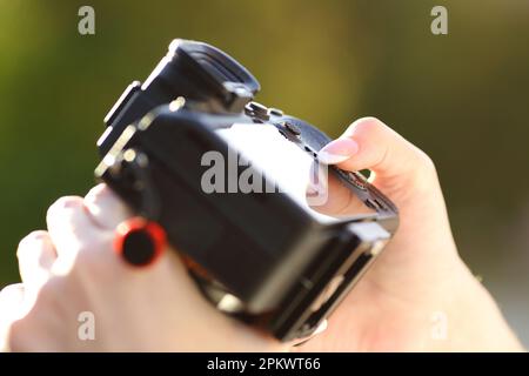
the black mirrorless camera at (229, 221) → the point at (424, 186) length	19.2 centimetres
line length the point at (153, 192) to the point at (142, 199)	0.6 centimetres
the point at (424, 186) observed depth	57.2 centimetres
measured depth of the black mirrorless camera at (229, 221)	40.4 centimetres
